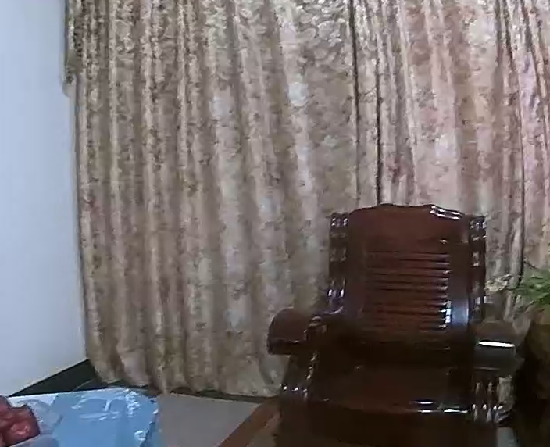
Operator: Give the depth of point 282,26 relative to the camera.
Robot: Approx. 94.9 inches
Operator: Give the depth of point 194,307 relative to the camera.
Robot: Approx. 102.2 inches
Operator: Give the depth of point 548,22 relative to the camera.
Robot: Approx. 77.7 inches
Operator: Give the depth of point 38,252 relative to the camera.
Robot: Approx. 98.3 inches
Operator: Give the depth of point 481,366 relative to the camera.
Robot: Approx. 53.0 inches
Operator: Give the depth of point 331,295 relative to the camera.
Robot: Approx. 82.7 inches
